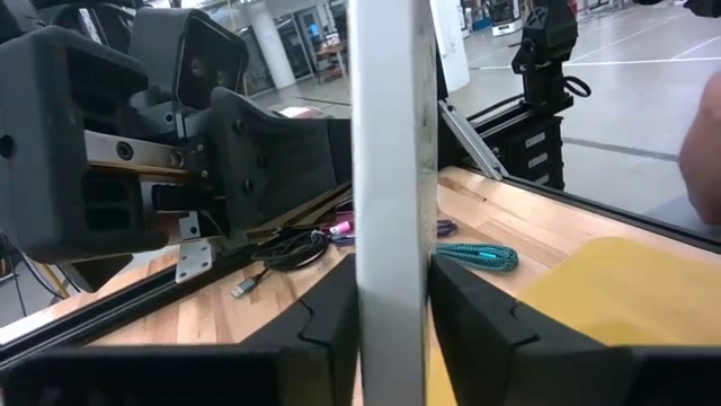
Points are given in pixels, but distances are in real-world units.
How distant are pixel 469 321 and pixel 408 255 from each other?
0.061ft

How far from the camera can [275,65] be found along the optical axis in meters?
4.467

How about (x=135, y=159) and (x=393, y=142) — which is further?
(x=135, y=159)

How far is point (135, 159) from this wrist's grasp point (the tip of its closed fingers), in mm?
89

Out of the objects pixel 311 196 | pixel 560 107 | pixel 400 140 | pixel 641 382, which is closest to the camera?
pixel 641 382

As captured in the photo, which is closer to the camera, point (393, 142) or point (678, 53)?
point (393, 142)

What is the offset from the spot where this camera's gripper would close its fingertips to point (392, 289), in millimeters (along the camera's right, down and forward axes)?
(-4, -1, -28)

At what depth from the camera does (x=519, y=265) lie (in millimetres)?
349

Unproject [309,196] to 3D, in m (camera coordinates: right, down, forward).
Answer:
(-0.022, -0.004, 0.151)

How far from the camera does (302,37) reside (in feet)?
14.634

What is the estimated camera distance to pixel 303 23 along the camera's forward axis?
4.426m

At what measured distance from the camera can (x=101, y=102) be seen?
0.112 m

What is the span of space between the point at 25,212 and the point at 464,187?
49.5cm

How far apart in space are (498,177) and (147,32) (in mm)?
454

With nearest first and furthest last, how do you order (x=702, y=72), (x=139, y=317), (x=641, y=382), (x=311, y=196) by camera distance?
1. (x=641, y=382)
2. (x=311, y=196)
3. (x=139, y=317)
4. (x=702, y=72)

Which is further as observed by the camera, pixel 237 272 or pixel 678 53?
pixel 678 53

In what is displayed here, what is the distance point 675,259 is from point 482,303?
0.209m

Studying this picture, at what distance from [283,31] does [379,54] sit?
16.037ft

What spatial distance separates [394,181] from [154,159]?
89 mm

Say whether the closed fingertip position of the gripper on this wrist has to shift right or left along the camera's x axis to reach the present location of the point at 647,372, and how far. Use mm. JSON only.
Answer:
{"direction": "right", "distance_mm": 17}

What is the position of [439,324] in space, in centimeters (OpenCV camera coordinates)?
(2.0, 3.0, 9.4)

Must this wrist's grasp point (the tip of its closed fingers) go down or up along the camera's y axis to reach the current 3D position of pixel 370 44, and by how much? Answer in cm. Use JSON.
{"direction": "up", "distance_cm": 5.4}

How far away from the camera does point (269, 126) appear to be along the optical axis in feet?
0.493

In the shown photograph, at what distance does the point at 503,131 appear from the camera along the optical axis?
632 millimetres

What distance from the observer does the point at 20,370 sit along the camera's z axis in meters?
0.035

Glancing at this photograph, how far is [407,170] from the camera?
0.263 ft

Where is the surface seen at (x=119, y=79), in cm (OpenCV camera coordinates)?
(-7.7, -4.0, 11.4)
